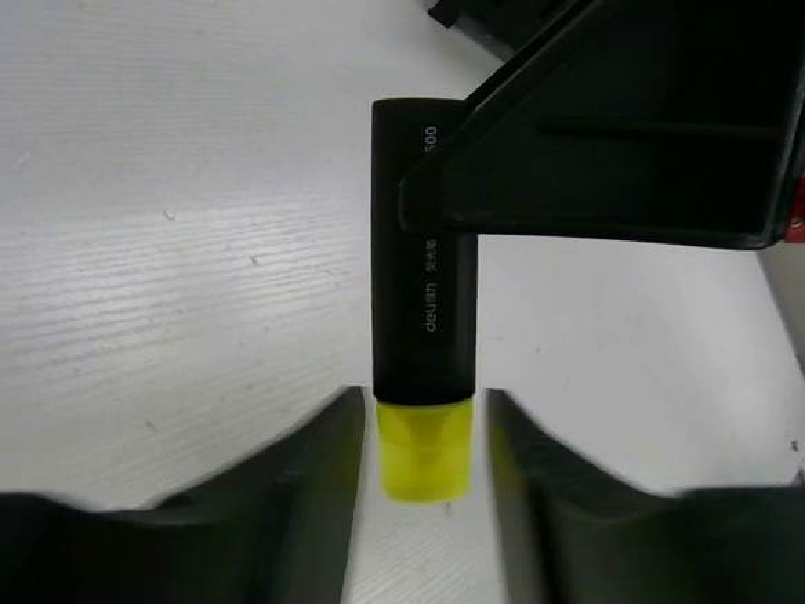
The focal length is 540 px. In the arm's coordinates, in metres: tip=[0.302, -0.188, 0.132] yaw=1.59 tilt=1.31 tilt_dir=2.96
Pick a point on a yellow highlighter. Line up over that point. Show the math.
Yellow highlighter: at (425, 318)
Where the gripper would land: (424, 398)
Gap right in the image ≈ -0.012 m
Gap up in the image ≈ 0.015 m
Image right, in the arm's axes = (cos(yaw), sin(yaw)) = (cos(1.59), sin(1.59)) = (-0.019, 1.000)
Image up, in the arm's axes = (-sin(yaw), cos(yaw)) = (-1.000, -0.019)
Move = gap right * image right + gap up * image up = -0.012 * (-0.019, 1.000) + 0.015 * (-1.000, -0.019) = (-0.015, -0.012) m
New position = tip + move = (0.302, -0.188) + (-0.015, -0.012) = (0.287, -0.200) m
Distance to move = sqrt((-0.015)^2 + (-0.012)^2) = 0.019 m
Already lined up (within 0.02 m)? 0.019 < 0.02, so yes
